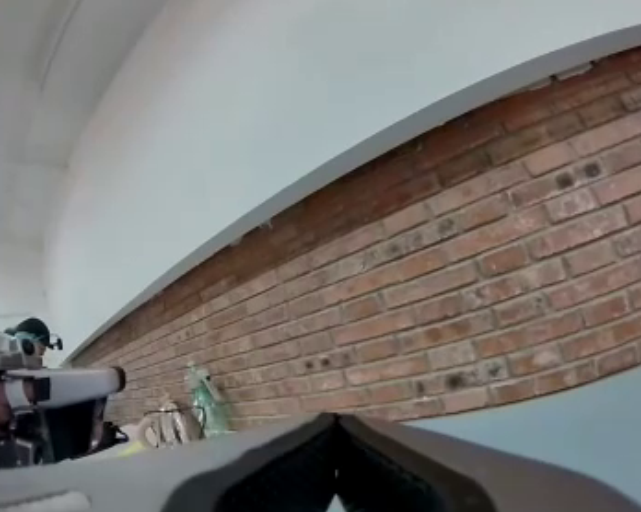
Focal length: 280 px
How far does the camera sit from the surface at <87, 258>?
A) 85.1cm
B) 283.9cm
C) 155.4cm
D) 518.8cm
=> C)
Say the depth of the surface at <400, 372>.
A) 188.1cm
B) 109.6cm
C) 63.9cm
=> C)
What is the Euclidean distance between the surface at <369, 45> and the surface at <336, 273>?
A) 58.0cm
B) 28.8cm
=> A)
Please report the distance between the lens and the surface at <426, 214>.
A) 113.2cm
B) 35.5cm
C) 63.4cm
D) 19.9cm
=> C)
